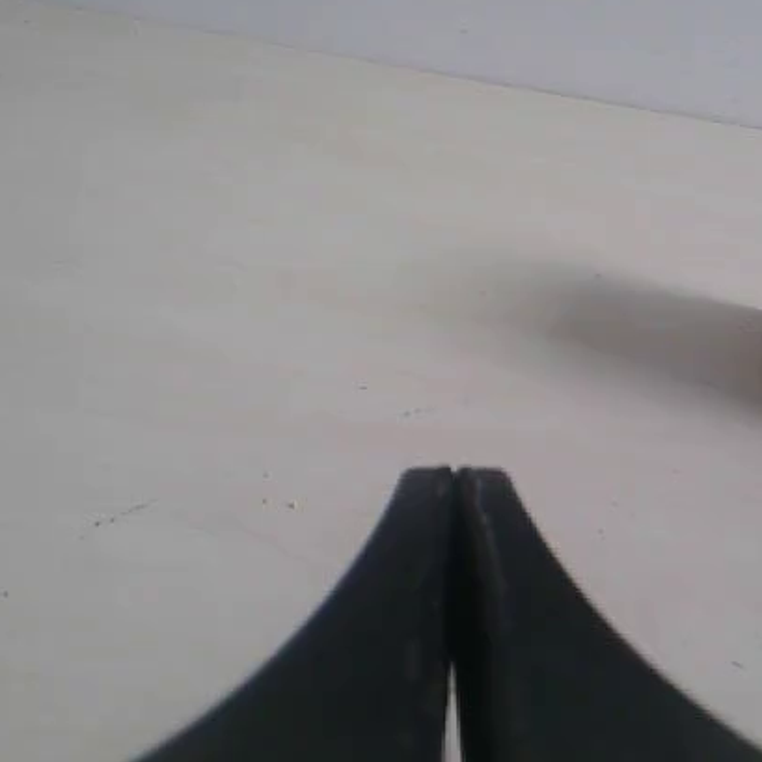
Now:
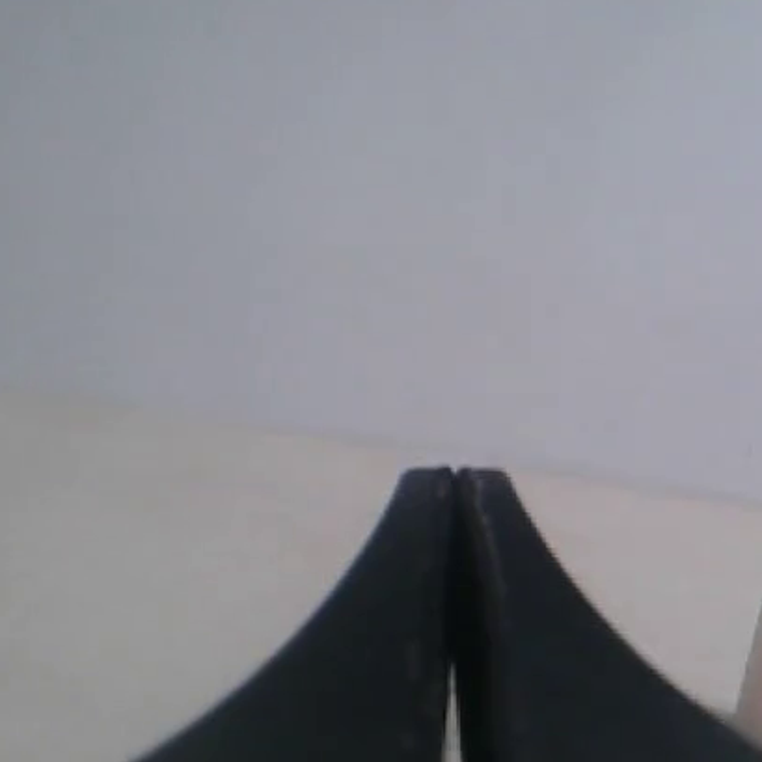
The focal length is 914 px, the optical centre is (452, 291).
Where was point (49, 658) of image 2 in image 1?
[94, 251]
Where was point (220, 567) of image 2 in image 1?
[259, 175]
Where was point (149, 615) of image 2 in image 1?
[191, 216]
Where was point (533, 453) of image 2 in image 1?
[583, 74]
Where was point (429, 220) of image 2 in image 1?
out of view
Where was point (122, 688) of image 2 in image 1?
[169, 278]
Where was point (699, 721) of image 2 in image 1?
on the gripper
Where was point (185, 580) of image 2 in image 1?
[224, 186]
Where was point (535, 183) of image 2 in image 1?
out of view
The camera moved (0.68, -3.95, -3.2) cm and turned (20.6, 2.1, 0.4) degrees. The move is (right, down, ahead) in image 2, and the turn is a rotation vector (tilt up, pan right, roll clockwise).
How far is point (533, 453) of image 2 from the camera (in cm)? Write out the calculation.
Same point in image 1: (583, 74)
Lens distortion: small
Without the rotation = (583, 74) rotated by (-20.6, -2.1, -0.4) degrees = (546, 407)
Shift in y = 407 − 453 = -46 px
Pixels from centre = 407 − 291 = 116 px
Depth = (focal length × move down − pixels from centre × move ahead) / shift = (914 × (-3.95) − 116 × (-3.2)) / (-46) = (-3610.3 − (-371.2)) / (-46) = -3239.1 / (-46) = 70.4 cm
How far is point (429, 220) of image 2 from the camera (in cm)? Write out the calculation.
Same point in image 1: out of view, so can't triangulate
Depth by eye ≈ 66.0 cm
